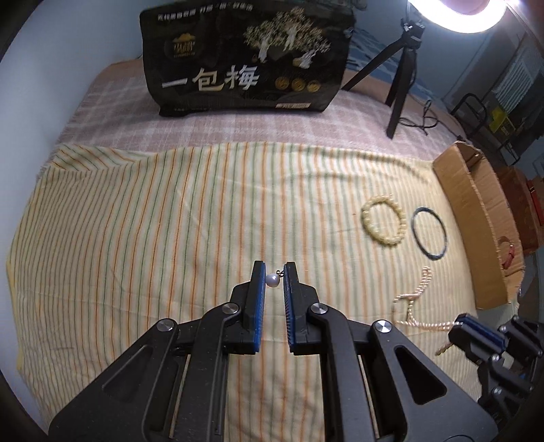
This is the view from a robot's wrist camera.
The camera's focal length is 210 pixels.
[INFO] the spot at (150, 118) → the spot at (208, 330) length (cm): 26
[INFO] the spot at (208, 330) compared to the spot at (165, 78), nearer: spot at (208, 330)
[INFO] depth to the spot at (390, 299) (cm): 17
